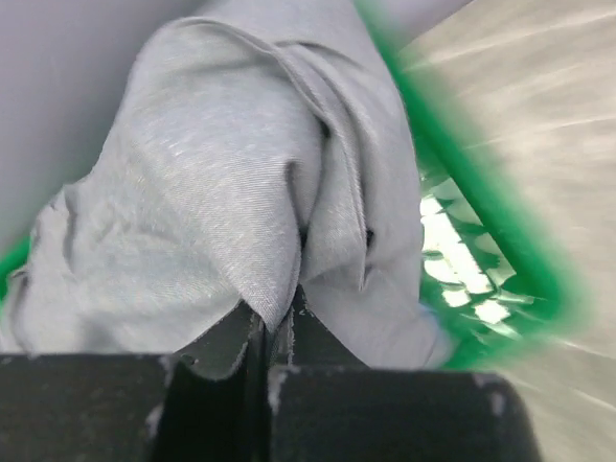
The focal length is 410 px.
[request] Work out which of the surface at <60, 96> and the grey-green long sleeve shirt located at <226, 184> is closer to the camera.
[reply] the grey-green long sleeve shirt located at <226, 184>
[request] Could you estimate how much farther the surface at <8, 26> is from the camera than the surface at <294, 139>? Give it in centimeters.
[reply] 6.6 centimeters
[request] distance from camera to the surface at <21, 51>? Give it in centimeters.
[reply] 20.8 centimeters
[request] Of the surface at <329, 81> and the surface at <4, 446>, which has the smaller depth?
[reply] the surface at <4, 446>
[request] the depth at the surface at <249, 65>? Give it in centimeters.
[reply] 14.9 centimeters
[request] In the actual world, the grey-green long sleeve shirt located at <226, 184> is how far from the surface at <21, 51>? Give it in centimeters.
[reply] 17.1 centimeters
